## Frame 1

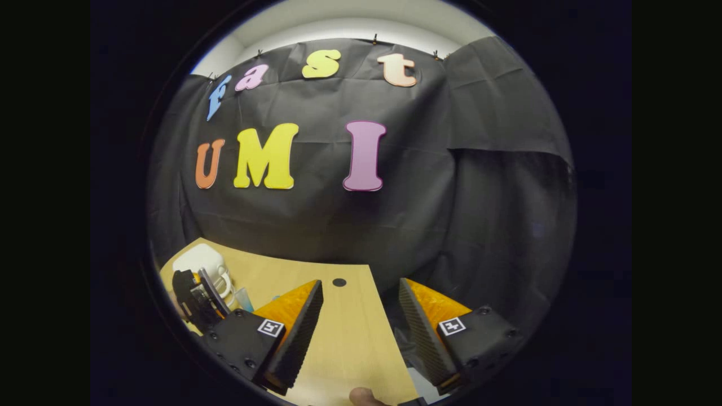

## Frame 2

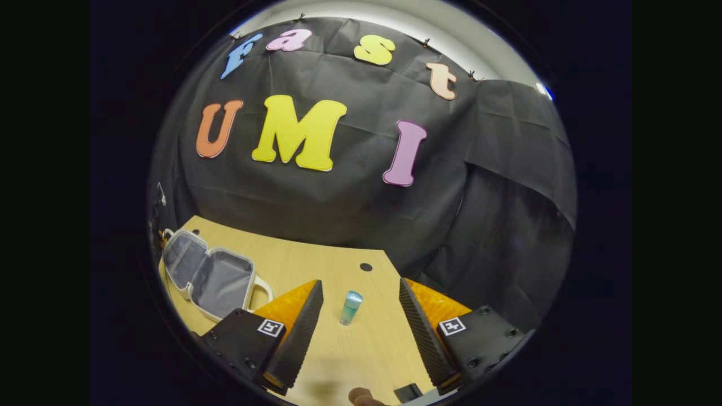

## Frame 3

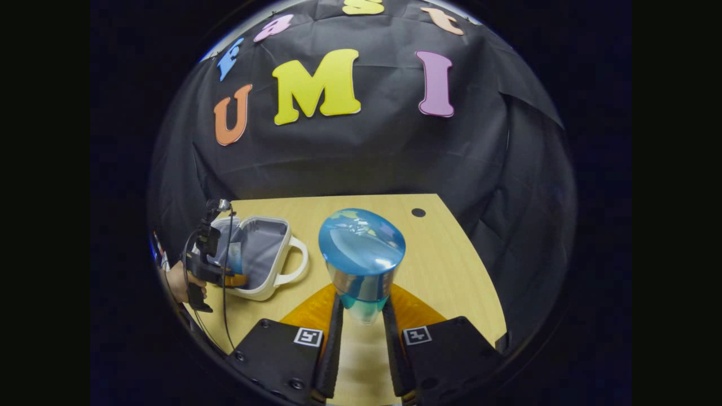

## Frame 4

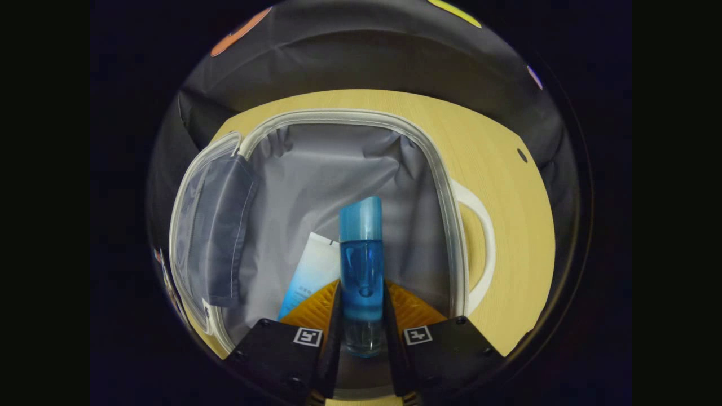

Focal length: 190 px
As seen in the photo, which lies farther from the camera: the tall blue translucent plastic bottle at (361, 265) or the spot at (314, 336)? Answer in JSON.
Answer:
{"value": "tall blue translucent plastic bottle at (361, 265)"}
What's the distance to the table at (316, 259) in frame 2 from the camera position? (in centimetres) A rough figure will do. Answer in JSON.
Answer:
{"value_cm": 73}
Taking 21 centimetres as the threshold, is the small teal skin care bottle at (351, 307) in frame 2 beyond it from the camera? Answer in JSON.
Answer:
{"value": true}
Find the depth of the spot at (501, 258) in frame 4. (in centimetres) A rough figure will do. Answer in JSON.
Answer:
{"value_cm": 22}
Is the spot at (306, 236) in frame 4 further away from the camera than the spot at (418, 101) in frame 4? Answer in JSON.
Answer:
{"value": false}
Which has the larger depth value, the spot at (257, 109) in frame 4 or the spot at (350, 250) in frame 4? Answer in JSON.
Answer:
{"value": "spot at (257, 109) in frame 4"}
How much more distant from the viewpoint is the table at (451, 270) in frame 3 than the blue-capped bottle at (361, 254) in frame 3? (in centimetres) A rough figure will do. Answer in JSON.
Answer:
{"value_cm": 37}
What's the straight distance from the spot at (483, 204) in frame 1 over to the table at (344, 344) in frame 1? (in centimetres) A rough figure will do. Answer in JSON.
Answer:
{"value_cm": 74}
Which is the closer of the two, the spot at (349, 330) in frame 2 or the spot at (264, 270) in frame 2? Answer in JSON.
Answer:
{"value": "spot at (349, 330) in frame 2"}
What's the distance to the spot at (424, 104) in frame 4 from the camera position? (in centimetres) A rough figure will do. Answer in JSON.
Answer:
{"value_cm": 34}
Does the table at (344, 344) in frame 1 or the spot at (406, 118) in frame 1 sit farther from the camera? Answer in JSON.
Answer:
{"value": "spot at (406, 118) in frame 1"}
